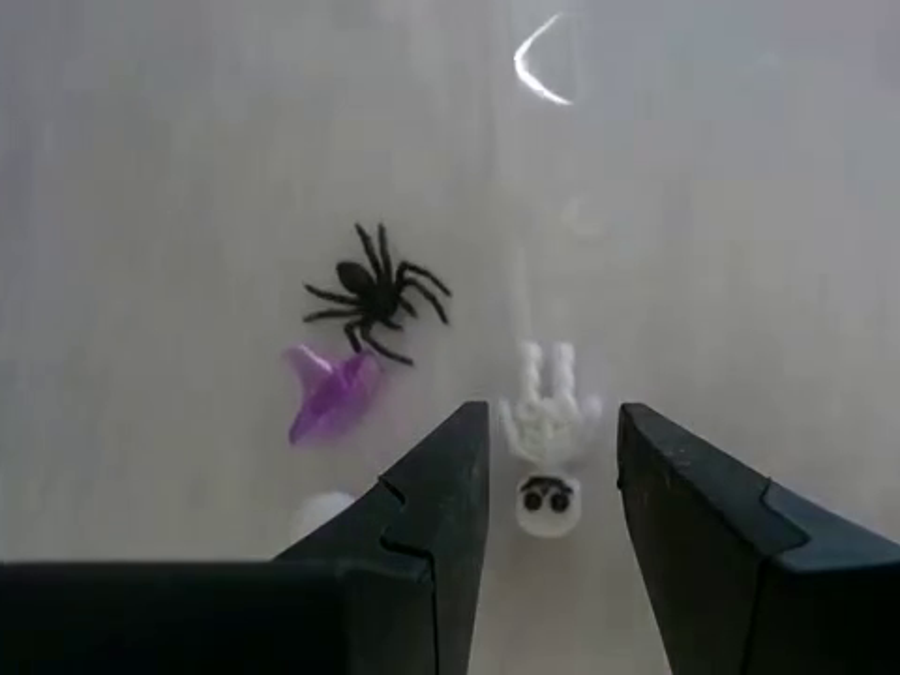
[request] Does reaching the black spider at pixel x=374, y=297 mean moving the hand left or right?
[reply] It's left for the black spider at pixel x=374, y=297.
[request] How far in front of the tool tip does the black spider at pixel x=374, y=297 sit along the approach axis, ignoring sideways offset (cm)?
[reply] 3.0 cm more.
